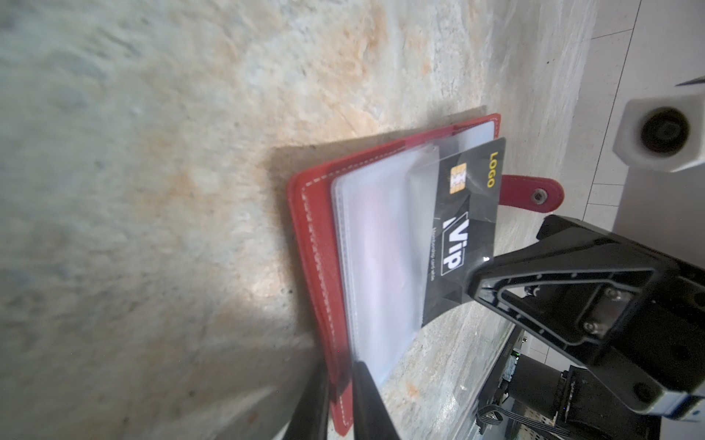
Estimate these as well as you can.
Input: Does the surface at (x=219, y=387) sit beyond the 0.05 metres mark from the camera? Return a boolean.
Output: true
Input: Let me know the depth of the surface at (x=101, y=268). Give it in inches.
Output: Its depth is about 1.8 inches.
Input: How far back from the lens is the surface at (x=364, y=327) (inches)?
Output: 3.8 inches or so.
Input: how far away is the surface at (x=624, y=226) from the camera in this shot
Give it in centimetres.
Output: 13.6 centimetres or so.
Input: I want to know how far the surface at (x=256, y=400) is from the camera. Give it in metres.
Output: Roughly 0.075 metres.
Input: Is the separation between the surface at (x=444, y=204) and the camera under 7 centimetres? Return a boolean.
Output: false
